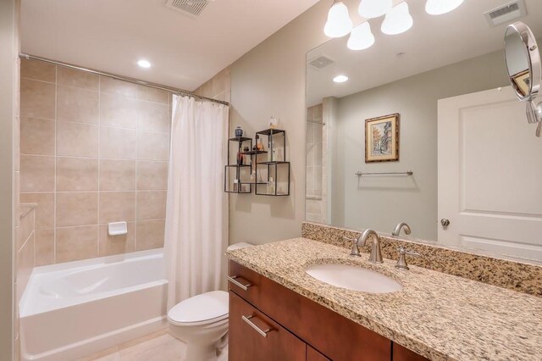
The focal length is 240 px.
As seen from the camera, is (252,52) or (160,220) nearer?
(252,52)

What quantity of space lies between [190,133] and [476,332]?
7.06 ft

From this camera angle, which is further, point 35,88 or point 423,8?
point 35,88

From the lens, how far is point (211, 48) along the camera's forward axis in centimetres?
211

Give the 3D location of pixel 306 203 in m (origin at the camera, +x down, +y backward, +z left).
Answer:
(0.16, -1.65, -0.24)

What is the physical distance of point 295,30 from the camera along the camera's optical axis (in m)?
1.74

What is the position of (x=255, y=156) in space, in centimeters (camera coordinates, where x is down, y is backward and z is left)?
(-21, -209, 13)

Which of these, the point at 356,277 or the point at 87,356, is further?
the point at 87,356

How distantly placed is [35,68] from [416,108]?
3.16 metres

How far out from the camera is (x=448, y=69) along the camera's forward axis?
41.0 inches

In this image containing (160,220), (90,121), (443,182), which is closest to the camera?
(443,182)

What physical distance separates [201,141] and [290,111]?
93cm

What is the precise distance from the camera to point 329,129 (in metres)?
1.53

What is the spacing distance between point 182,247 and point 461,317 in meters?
1.99

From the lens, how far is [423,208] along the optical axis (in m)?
1.13

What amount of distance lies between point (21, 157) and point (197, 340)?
227 cm

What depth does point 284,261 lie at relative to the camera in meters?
1.12

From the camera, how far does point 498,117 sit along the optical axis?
2.98 feet

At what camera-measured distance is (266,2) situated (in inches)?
62.1

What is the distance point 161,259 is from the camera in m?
2.88

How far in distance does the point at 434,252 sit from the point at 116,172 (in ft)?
9.65

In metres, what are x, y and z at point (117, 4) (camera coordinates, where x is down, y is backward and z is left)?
(-1.14, -1.58, 1.00)

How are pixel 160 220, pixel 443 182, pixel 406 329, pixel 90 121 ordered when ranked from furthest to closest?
1. pixel 160 220
2. pixel 90 121
3. pixel 443 182
4. pixel 406 329
